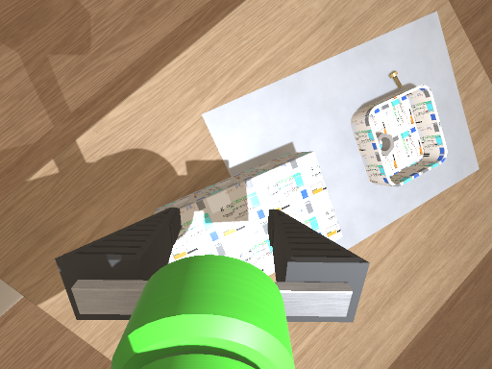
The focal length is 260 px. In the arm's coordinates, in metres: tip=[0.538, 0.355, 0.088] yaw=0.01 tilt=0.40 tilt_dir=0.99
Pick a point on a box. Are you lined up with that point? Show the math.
Box: at (247, 208)
Going straight down, the gripper lands at: (202, 188)
Offset right in the picture ≈ 0.043 m
Offset up in the picture ≈ -0.013 m
Picture right, in the arm's axes = (cos(yaw), sin(yaw)) = (cos(0.01), sin(0.01)) = (1.000, 0.010)
Picture up, in the arm's axes = (-sin(yaw), cos(yaw)) = (-0.010, 1.000)
Move = offset right × picture right + offset up × picture up = 0.043 × (1.000, 0.010) + (-0.013) × (-0.010, 1.000) = (0.043, -0.013) m
New position = tip + move = (0.538, 0.355) + (0.043, -0.013) = (0.581, 0.342) m
Distance to move = √(0.043² + (-0.013)²) = 0.045 m
Lined up (within 0.02 m)? 0.045 ≥ 0.02, so no
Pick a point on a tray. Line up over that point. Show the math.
Tray: at (407, 133)
Going straight down, the gripper lands at: (202, 188)
Offset right in the picture ≈ 0.333 m
Offset up in the picture ≈ 0.089 m
Picture right, in the arm's axes = (cos(yaw), sin(yaw)) = (cos(0.01), sin(0.01)) = (1.000, 0.010)
Picture up, in the arm's axes = (-sin(yaw), cos(yaw)) = (-0.010, 1.000)
Move = offset right × picture right + offset up × picture up = 0.333 × (1.000, 0.010) + 0.089 × (-0.010, 1.000) = (0.332, 0.092) m
New position = tip + move = (0.538, 0.355) + (0.332, 0.092) = (0.870, 0.447) m
Distance to move = √(0.332² + 0.092²) = 0.345 m
Lined up before the move (within 0.02 m)? 0.345 ≥ 0.02, so no
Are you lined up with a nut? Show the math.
Nut: at (385, 142)
Going straight down, the gripper lands at: (202, 188)
Offset right in the picture ≈ 0.285 m
Offset up in the picture ≈ 0.071 m
Picture right, in the arm's axes = (cos(yaw), sin(yaw)) = (cos(0.01), sin(0.01)) = (1.000, 0.010)
Picture up, in the arm's axes = (-sin(yaw), cos(yaw)) = (-0.010, 1.000)
Move = offset right × picture right + offset up × picture up = 0.285 × (1.000, 0.010) + 0.071 × (-0.010, 1.000) = (0.284, 0.074) m
New position = tip + move = (0.538, 0.355) + (0.284, 0.074) = (0.822, 0.429) m
Distance to move = √(0.284² + 0.074²) = 0.293 m
Lined up (within 0.02 m)? 0.293 ≥ 0.02, so no
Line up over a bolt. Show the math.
Bolt: at (396, 79)
Going straight down, the gripper lands at: (202, 188)
Offset right in the picture ≈ 0.299 m
Offset up in the picture ≈ 0.170 m
Picture right, in the arm's axes = (cos(yaw), sin(yaw)) = (cos(0.01), sin(0.01)) = (1.000, 0.010)
Picture up, in the arm's axes = (-sin(yaw), cos(yaw)) = (-0.010, 1.000)
Move = offset right × picture right + offset up × picture up = 0.299 × (1.000, 0.010) + 0.170 × (-0.010, 1.000) = (0.297, 0.173) m
New position = tip + move = (0.538, 0.355) + (0.297, 0.173) = (0.835, 0.528) m
Distance to move = √(0.297² + 0.173²) = 0.344 m
Lined up before the move (within 0.02 m)? 0.344 ≥ 0.02, so no
